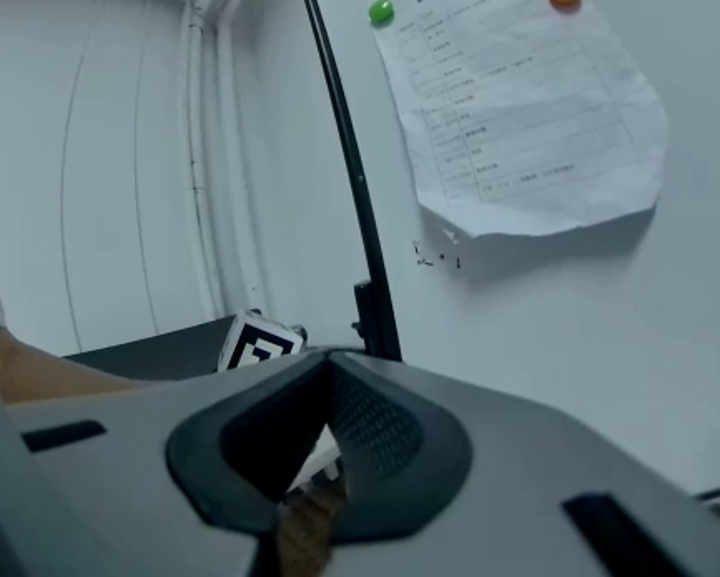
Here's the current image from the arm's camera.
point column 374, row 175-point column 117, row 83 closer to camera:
point column 374, row 175
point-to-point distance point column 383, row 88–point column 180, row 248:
105.7 cm
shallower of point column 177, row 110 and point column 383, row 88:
point column 383, row 88
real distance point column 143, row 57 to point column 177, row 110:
37.6 cm
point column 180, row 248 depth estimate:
90.1 cm
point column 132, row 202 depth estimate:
72.6 cm
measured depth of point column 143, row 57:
62.3 cm
